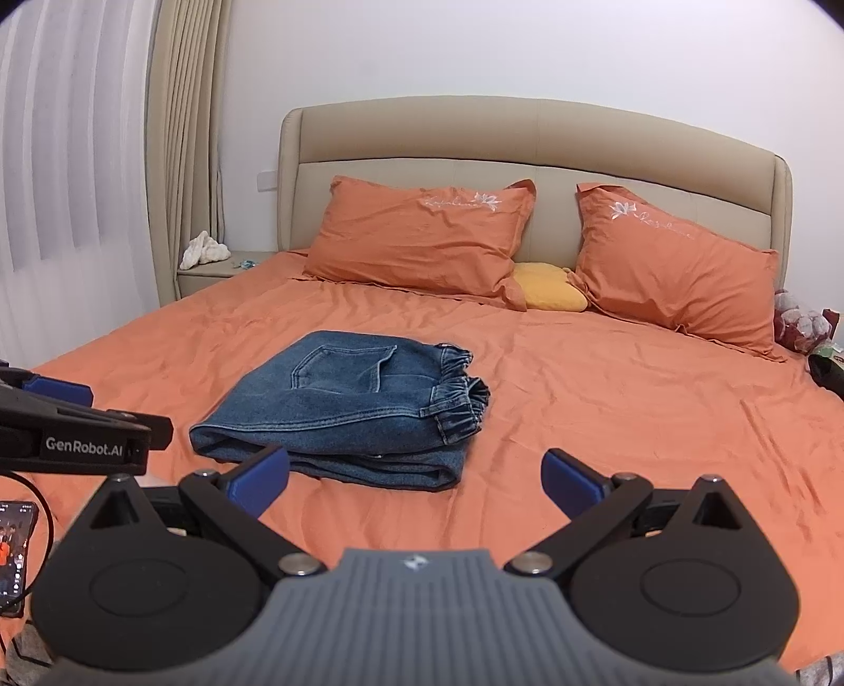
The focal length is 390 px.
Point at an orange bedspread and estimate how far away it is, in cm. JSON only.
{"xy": [663, 406], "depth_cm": 59.5}
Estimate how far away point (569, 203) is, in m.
1.08
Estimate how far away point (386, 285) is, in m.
1.10
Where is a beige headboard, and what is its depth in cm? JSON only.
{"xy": [473, 141], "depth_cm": 114.0}
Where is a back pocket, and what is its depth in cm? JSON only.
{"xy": [329, 368], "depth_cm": 59.1}
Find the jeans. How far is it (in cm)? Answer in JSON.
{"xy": [358, 408], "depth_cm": 48.7}
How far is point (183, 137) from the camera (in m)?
1.19
